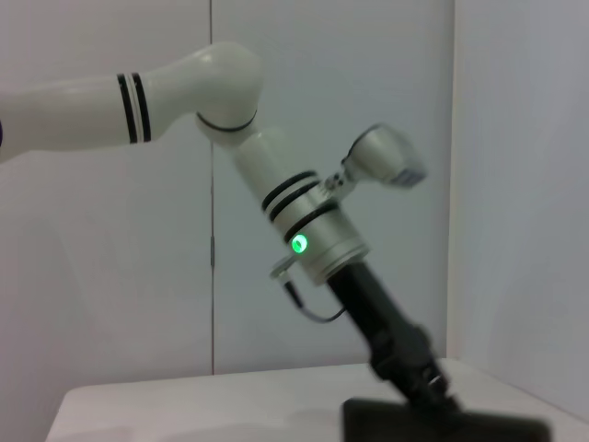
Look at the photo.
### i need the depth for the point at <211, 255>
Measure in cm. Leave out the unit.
79.4

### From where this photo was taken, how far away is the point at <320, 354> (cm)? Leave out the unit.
84.6

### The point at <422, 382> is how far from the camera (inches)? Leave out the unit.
17.0

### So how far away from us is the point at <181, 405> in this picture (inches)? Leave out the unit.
26.4

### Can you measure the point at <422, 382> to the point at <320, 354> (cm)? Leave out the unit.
42.5

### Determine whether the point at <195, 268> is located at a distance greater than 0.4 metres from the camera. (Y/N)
Y

